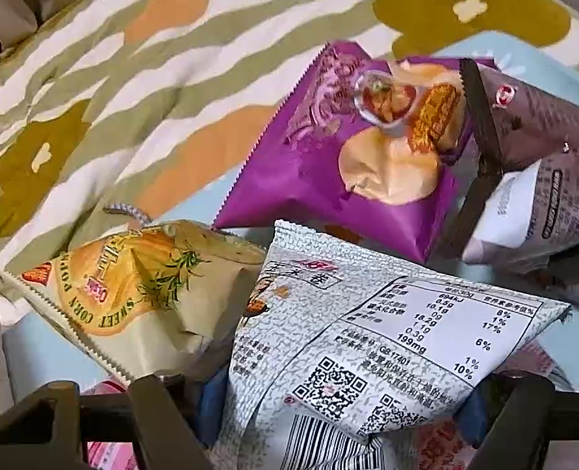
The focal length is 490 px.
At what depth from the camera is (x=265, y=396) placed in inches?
4.53

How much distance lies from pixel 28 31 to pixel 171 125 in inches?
28.72

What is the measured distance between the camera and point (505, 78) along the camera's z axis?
0.613ft

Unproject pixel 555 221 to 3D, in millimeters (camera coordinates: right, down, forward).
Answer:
(91, -5, 149)

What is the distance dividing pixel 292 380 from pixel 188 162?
0.496 metres

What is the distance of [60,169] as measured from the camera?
642mm

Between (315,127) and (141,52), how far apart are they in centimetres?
63.0

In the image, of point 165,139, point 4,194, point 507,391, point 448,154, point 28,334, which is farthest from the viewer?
point 4,194

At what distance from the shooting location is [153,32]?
76.9cm

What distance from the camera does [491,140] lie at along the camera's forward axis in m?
0.178

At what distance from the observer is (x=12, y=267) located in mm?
579

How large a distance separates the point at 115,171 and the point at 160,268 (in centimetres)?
46.1

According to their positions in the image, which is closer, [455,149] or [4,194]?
[455,149]

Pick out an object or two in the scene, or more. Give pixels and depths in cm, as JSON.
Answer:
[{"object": "grey packet", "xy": [383, 345], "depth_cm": 11.4}]

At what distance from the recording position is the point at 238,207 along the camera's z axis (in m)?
0.235

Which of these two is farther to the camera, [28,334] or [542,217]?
[28,334]

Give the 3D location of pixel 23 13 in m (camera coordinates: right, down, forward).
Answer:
(-0.680, -0.549, 0.992)

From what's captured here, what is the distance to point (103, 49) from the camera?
80.1cm
